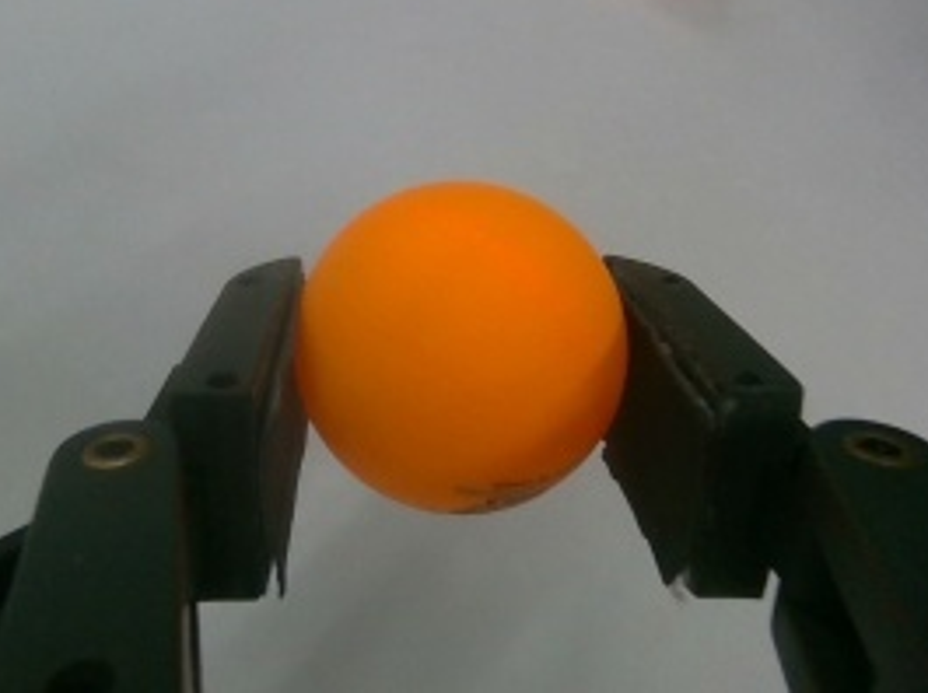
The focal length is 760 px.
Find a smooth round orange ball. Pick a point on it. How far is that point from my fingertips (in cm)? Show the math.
Where the fingertips would meet: at (443, 323), depth ≈ 11.4 cm
Smooth round orange ball: at (464, 316), depth ≈ 6.7 cm
Forward = object depth − fingertip depth = 6.7 − 11.4 = -4.7 cm
Right of the fingertips ≈ -0.2 cm
Down from the fingertips ≈ -0.4 cm
Total distance = √(forward² + right² + down²) = √((-4.7)² + (-0.2)² + (-0.4)²) = 4.7 cm
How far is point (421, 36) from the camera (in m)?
0.25
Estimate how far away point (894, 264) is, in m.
0.24
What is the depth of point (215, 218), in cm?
19.8
